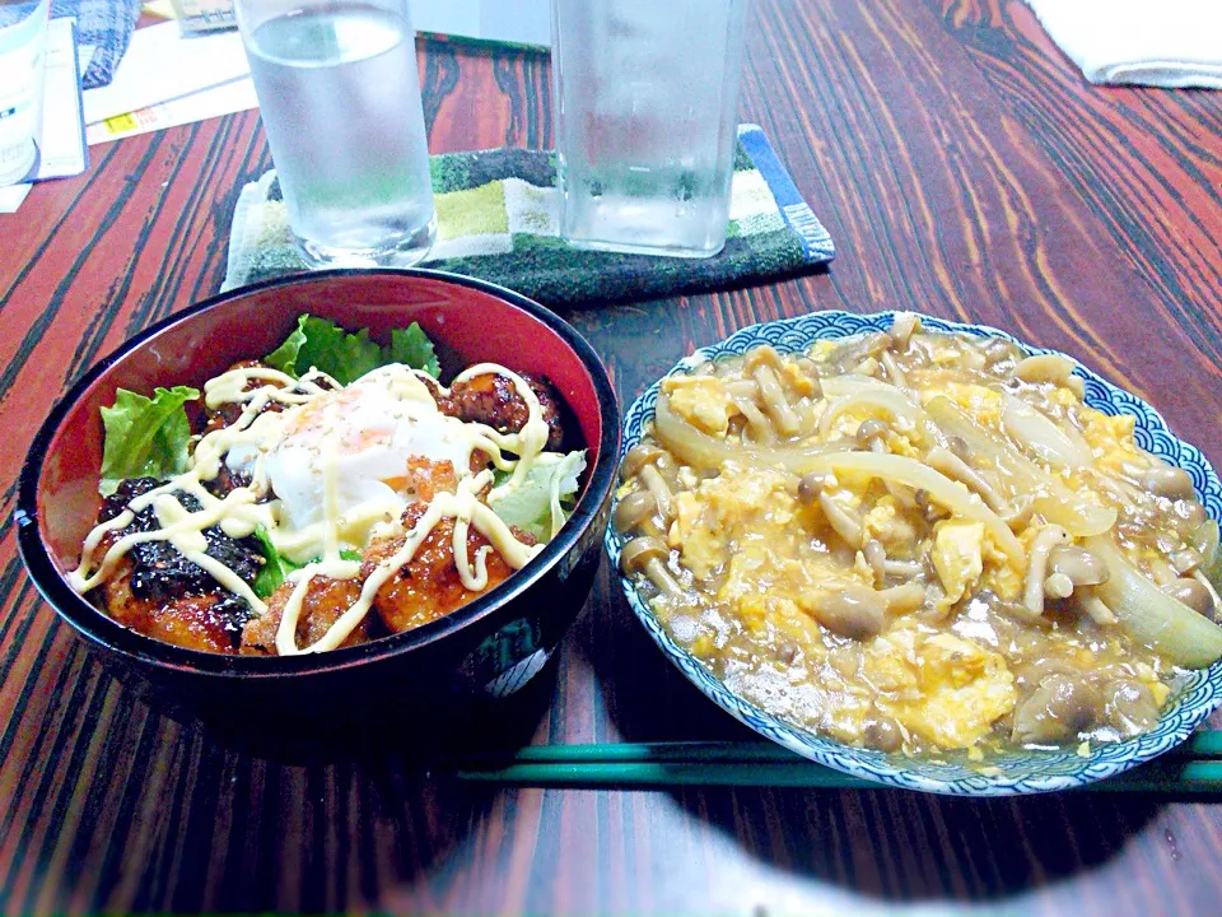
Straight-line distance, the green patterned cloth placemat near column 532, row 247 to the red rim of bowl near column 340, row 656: 26.7 cm.
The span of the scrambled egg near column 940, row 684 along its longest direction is 4.0 cm.
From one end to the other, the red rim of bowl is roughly 13.3 cm.
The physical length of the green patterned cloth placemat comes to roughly 24.5 cm.
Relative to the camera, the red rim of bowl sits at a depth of 25.7 cm.
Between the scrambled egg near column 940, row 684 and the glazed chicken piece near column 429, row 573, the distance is 13.6 cm.
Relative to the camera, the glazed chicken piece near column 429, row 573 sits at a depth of 28.9 cm.
